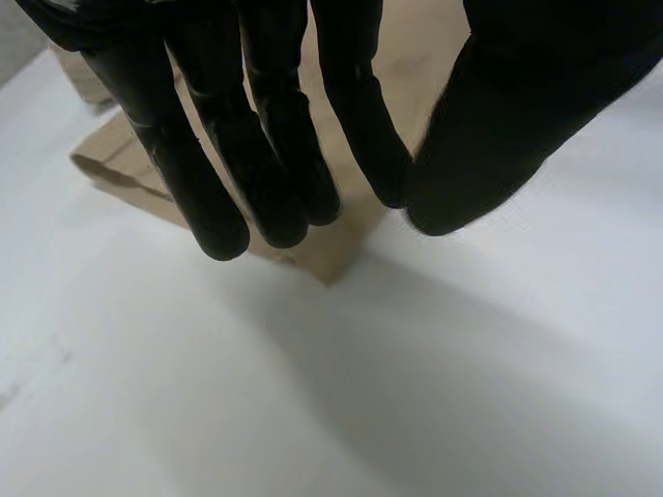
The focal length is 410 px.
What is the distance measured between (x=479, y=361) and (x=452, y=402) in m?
0.019

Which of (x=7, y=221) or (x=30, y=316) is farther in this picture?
(x=7, y=221)

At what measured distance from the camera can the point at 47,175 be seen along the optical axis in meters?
0.382

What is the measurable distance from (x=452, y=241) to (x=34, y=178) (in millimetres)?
404

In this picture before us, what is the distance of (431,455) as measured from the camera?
148mm

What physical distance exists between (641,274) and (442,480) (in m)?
0.112

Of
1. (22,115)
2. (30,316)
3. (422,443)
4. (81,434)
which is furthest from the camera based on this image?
(22,115)

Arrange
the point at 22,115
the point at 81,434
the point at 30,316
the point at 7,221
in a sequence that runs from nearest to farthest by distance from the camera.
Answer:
the point at 81,434
the point at 30,316
the point at 7,221
the point at 22,115

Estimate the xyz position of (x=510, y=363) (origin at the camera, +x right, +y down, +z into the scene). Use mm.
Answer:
(69, 43, 157)

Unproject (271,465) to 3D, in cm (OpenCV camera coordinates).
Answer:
(-2.4, 8.6, 16.4)

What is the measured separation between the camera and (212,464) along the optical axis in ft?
0.563

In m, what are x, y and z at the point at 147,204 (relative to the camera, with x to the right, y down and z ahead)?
(-0.130, -0.034, 0.286)

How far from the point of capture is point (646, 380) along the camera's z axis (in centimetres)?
14.2

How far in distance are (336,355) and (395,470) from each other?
0.168 ft

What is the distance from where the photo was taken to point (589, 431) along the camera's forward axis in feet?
0.456

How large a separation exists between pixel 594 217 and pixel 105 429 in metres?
0.250

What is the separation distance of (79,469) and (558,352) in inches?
8.69

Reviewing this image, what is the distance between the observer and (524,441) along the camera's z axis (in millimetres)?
143

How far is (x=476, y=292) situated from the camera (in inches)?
6.97

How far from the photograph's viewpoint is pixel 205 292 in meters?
0.226

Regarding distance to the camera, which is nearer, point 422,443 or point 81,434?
point 422,443

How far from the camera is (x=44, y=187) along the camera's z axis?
37.0 centimetres

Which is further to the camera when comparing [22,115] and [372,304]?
[22,115]
